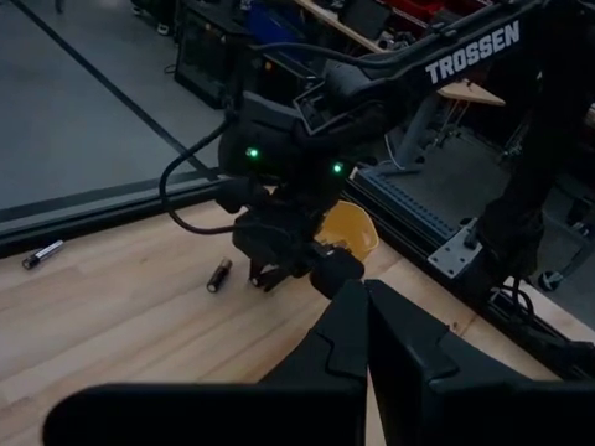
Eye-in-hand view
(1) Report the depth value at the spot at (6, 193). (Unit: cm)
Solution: 165.3 cm.
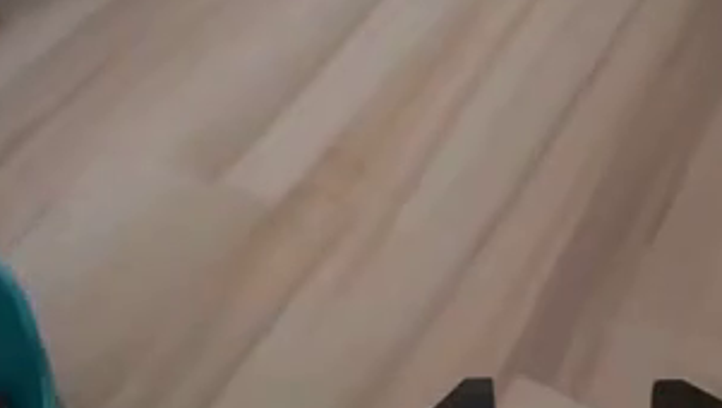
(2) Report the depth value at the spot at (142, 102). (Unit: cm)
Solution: 30.1 cm.
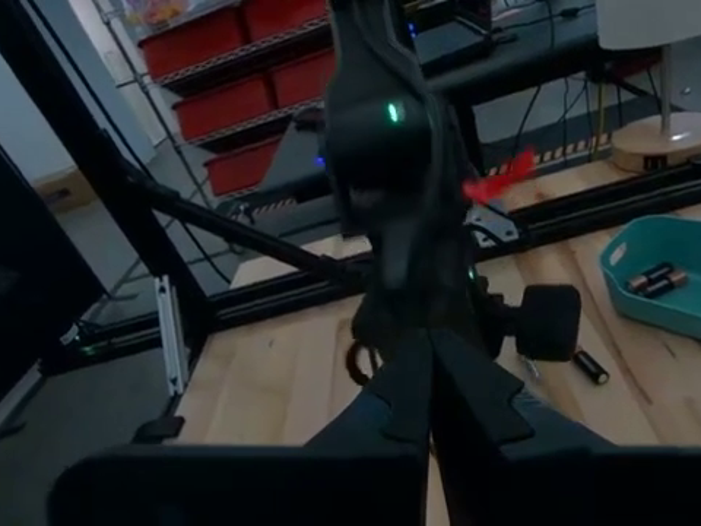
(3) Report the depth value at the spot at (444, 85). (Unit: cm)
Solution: 80.7 cm.
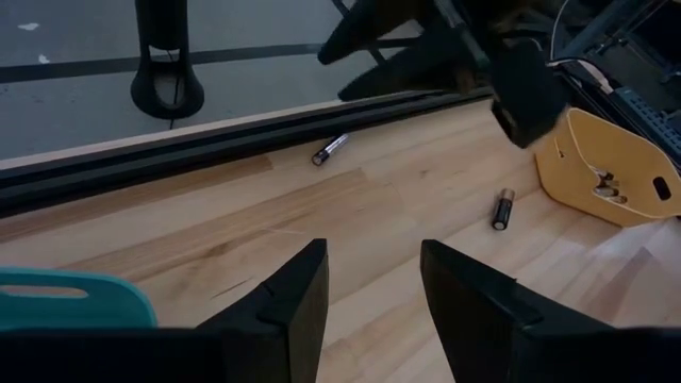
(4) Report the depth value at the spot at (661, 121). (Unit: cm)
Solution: 55.1 cm.
